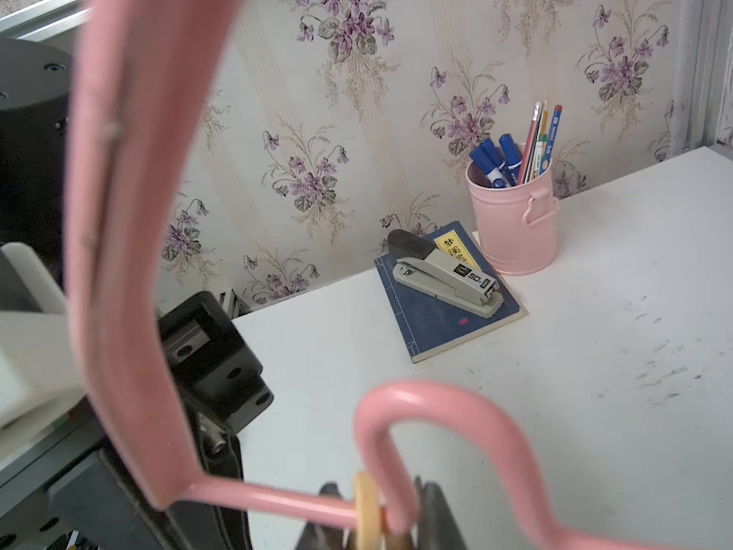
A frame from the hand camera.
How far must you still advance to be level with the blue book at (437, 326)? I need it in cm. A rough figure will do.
34
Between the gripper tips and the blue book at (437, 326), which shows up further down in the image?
The gripper tips
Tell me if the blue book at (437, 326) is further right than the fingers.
Yes
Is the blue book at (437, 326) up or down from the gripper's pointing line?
down
